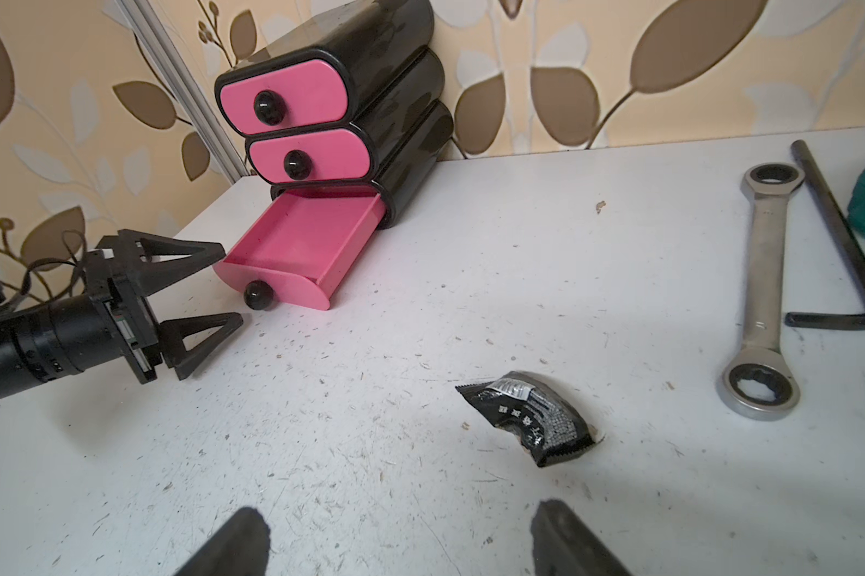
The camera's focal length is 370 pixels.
Prompt: how far forward must the claw go to be level with the wrench
Response: 0.27m

Prompt: Please estimate the fingertips' distance from the black cookie packet.
Response: 0.15m

Prompt: How far above or below the gripper's pointing line does the wrench sit in the in-hand camera?
Response: up 0.05m

Prompt: Compute the lateral displacement of the wrench from the center of the fingertips.
Response: right 0.32m

